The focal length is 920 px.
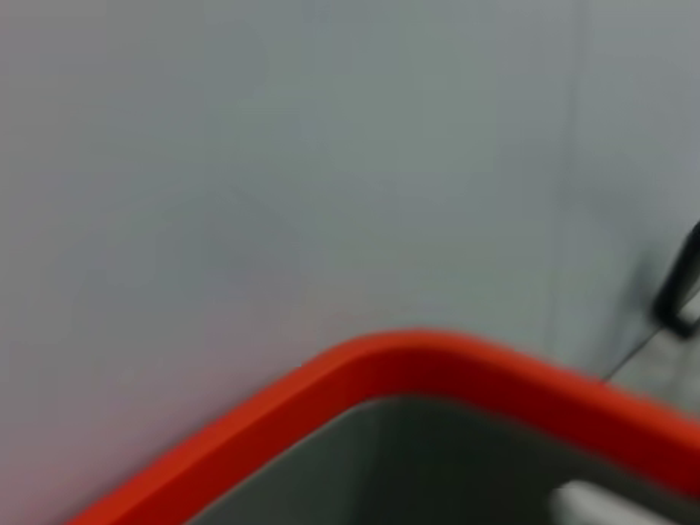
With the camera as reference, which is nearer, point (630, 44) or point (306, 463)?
point (306, 463)

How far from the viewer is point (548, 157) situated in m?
0.432

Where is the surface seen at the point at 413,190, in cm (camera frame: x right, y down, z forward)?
(2.4, -2.7, 35.2)

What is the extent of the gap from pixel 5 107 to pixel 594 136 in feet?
1.049

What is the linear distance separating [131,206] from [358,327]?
0.421 ft

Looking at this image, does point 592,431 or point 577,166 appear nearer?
point 592,431

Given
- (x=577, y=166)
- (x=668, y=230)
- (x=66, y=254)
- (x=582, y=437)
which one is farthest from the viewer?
(x=668, y=230)

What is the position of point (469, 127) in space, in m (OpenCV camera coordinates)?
(0.047, -0.053, 0.368)

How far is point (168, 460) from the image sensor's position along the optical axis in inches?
10.80

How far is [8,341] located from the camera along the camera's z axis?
243 mm

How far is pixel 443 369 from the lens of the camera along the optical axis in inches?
12.19

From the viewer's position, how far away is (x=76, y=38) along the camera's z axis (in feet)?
0.727

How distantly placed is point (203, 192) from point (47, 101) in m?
0.061

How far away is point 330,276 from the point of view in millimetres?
334

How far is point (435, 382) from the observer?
313mm

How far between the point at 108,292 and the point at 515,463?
0.146m

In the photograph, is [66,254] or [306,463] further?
[306,463]

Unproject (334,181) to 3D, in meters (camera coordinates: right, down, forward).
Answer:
(-0.005, -0.028, 0.316)

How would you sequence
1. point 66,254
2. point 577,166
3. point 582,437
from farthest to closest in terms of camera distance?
point 577,166
point 582,437
point 66,254

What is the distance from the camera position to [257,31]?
0.865 ft

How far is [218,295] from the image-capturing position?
0.294 metres

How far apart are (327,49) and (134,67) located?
7.3 centimetres

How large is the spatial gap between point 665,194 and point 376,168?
0.283 m
